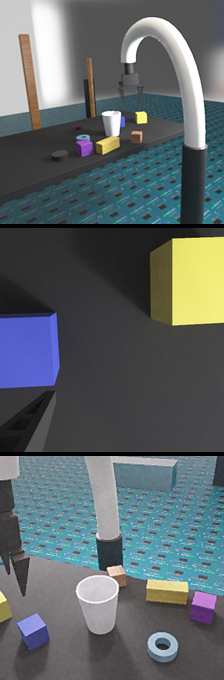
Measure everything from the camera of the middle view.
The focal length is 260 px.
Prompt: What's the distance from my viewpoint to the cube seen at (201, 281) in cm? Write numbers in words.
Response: Seventeen centimetres.

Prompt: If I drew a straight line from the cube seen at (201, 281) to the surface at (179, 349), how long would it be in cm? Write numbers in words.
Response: Eight centimetres.

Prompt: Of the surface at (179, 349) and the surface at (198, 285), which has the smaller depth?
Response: The surface at (198, 285).

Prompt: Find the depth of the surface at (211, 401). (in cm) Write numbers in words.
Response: Twenty-four centimetres.

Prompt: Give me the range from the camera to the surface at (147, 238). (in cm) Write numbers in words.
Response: Twenty-one centimetres.

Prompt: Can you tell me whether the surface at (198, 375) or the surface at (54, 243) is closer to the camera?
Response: The surface at (54, 243).

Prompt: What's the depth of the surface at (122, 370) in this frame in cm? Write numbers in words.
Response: Twenty-three centimetres.

